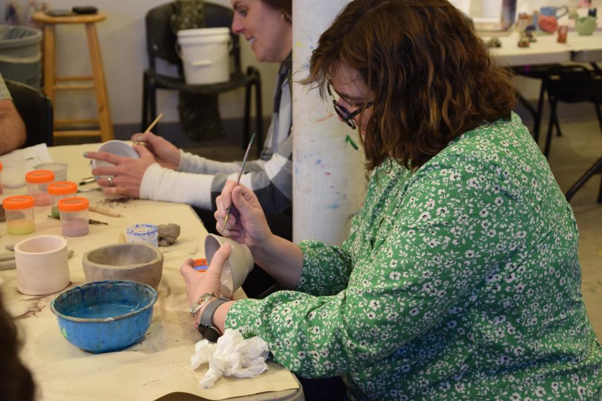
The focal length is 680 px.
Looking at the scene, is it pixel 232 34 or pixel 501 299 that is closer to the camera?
pixel 501 299

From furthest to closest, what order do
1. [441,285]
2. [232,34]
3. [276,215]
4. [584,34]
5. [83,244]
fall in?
[232,34], [584,34], [276,215], [83,244], [441,285]

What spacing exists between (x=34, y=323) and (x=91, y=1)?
407 centimetres

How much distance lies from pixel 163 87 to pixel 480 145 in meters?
3.77

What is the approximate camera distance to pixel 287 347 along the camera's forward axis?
119 centimetres

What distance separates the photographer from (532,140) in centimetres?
127

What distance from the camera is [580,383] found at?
1278 millimetres

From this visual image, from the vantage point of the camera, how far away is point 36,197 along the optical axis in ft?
6.21

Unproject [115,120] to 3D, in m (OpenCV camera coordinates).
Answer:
(-1.41, -0.61, 5.20)

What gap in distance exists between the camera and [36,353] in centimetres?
118

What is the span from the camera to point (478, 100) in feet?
4.16

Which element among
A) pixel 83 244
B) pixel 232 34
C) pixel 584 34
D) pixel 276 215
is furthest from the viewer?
pixel 232 34

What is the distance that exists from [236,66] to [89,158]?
298 cm

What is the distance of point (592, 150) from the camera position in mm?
5371

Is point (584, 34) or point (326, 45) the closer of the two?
point (326, 45)

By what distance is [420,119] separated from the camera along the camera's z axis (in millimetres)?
1266

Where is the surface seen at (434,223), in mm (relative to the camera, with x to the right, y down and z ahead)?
(221, 38, 1128)

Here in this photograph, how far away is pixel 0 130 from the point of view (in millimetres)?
2295

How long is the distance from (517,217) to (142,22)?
437 cm

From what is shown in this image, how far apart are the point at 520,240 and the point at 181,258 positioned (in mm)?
779

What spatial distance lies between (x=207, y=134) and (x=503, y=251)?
14.4 feet

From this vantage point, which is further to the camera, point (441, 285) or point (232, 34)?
point (232, 34)

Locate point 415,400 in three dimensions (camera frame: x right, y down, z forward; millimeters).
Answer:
(215, 375, 1286)
